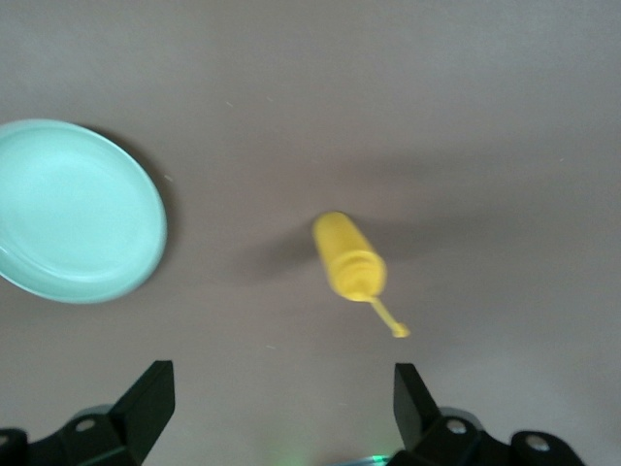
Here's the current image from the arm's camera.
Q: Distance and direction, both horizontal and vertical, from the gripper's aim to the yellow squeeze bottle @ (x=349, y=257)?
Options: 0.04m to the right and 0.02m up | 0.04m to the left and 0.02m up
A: 0.04m to the right and 0.02m up
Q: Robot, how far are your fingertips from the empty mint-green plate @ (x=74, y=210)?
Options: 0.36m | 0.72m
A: 0.36m
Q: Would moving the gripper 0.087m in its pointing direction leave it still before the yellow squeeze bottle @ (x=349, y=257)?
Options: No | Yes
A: Yes
